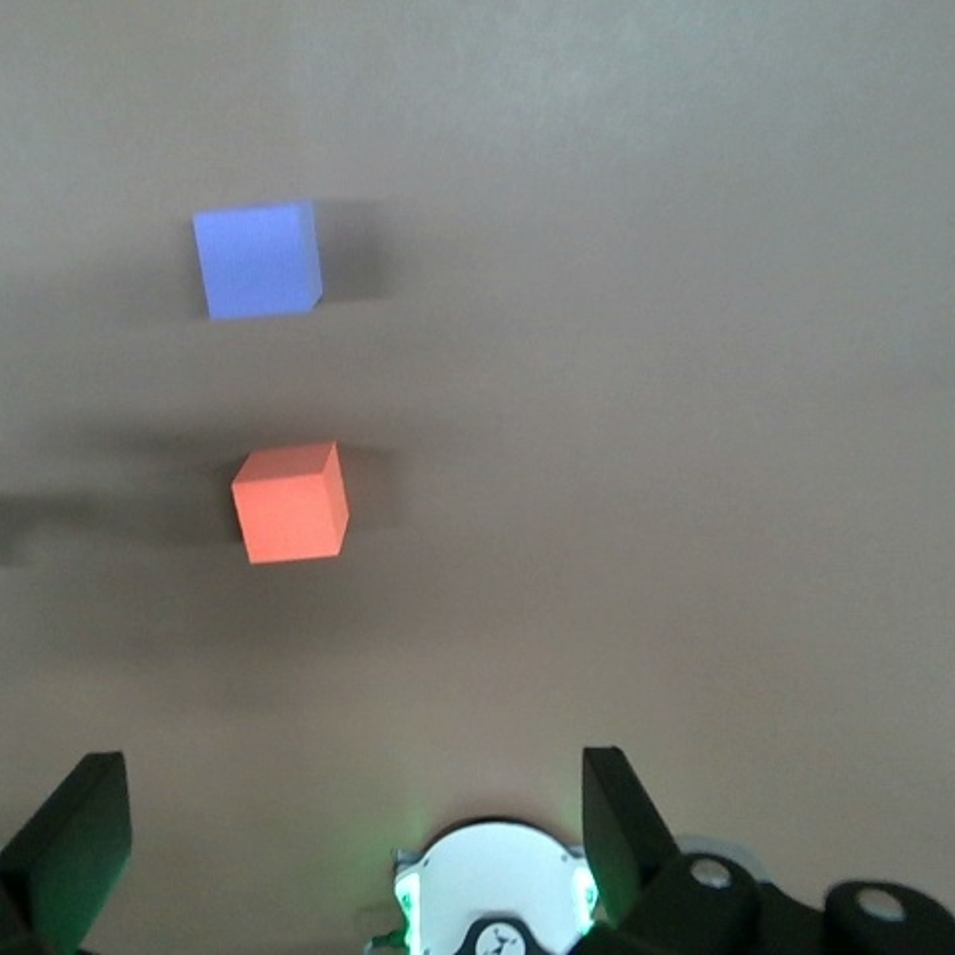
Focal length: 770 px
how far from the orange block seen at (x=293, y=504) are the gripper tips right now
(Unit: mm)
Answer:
348mm.
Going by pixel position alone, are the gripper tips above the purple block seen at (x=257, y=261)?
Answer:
No.
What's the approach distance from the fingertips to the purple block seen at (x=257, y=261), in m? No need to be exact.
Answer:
0.29m.
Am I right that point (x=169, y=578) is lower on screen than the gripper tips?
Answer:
No.
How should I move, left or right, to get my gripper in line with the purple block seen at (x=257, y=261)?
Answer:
Left.
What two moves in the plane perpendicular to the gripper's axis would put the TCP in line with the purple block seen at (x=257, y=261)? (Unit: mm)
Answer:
71mm left / 151mm up.
